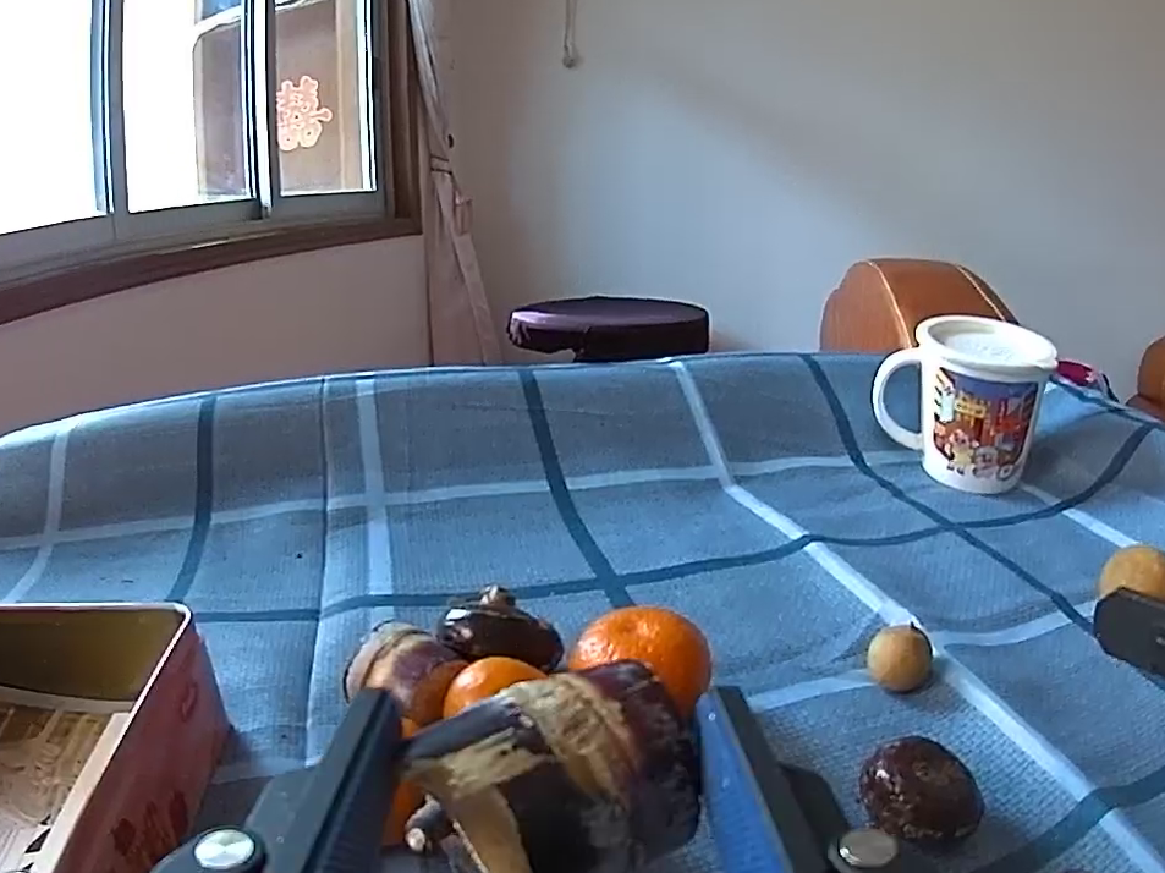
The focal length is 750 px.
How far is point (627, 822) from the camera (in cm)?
10.8
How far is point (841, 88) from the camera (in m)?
2.041
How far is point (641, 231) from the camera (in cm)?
244.9
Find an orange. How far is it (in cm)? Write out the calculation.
Position in the image: (653, 637)
Edge pixels: (588, 626), (710, 676)
Span in pixels = √((710 - 588)² + (676 - 626)²) = 132 px
Actual span ≈ 4.4 cm
Distance from the camera = focal length · actual span / span in pixels = 750 · 4.4 / 132 = 25.0 cm
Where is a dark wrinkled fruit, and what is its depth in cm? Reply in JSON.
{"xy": [918, 791], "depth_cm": 17.8}
